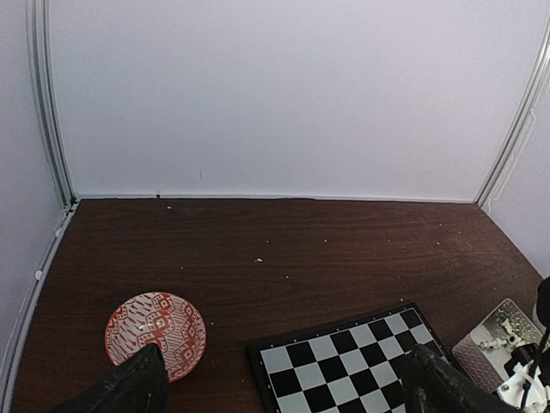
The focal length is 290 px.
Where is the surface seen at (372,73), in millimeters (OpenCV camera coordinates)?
(183, -288, 524)

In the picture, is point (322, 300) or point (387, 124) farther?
point (387, 124)

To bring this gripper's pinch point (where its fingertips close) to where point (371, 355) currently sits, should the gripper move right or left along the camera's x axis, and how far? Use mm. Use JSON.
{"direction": "right", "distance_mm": 117}

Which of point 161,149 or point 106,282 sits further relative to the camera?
point 161,149

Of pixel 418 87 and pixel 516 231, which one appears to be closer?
pixel 418 87

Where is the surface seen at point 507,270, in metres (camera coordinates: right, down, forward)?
(0.555, 0.137, 0.558)

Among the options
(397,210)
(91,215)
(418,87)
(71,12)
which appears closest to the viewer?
(71,12)

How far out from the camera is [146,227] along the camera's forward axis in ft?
1.59

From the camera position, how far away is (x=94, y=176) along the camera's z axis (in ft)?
1.72

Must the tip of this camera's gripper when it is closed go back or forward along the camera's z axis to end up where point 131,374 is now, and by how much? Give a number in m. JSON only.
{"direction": "back", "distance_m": 0.024}

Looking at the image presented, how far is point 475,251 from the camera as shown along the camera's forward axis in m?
0.60

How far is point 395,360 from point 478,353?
0.13m

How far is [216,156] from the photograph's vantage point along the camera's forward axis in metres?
0.57

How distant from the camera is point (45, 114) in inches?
15.54

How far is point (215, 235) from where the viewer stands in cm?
50.3

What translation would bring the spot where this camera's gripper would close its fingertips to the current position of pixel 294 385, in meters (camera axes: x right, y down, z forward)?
(0.012, 0.146, 0.205)

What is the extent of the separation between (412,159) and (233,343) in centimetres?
60.1

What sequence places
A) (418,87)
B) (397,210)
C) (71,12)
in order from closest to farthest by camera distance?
(71,12)
(418,87)
(397,210)

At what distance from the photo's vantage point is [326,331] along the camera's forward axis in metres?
0.37

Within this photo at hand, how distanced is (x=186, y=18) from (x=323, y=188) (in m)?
0.47

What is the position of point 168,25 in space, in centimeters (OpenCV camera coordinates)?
(-19.5, -32.1, 39.3)

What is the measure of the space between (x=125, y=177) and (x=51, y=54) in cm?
29.9

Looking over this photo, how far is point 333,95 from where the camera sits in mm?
540

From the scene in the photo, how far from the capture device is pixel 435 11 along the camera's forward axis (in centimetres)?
45.1

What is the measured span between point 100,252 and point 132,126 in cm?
24.2

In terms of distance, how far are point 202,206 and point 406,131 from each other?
1.620 feet

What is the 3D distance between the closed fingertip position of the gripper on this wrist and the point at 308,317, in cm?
32.2
